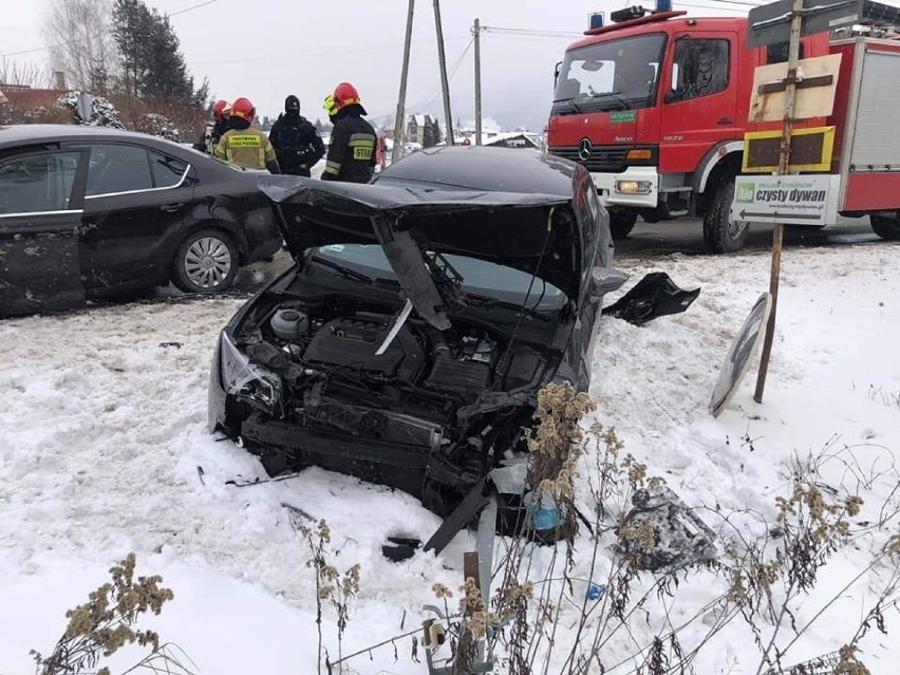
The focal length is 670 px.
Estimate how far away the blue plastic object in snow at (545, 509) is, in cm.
304.1
